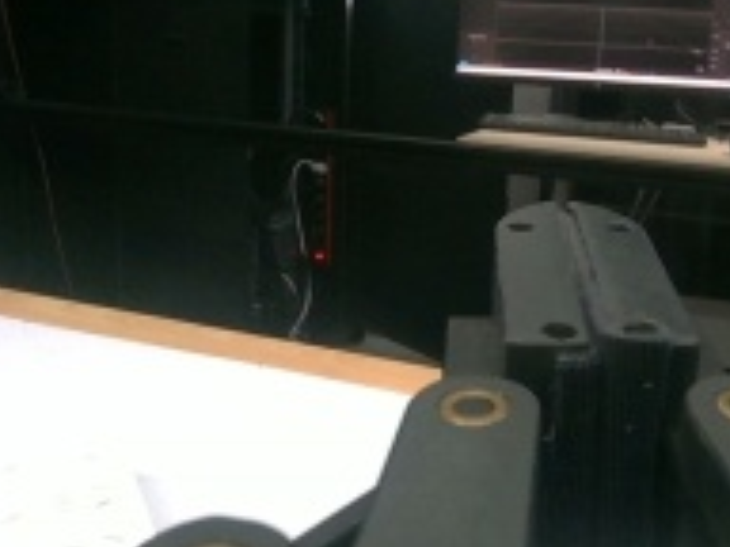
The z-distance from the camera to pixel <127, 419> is 0.50 m.
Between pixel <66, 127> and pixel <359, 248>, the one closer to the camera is pixel <66, 127>.
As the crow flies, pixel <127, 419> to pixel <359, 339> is 1.90 m.
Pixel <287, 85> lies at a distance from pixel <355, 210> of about 0.43 m.
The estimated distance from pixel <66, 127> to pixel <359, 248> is 0.98 m.
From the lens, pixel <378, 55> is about 2.30 m away.
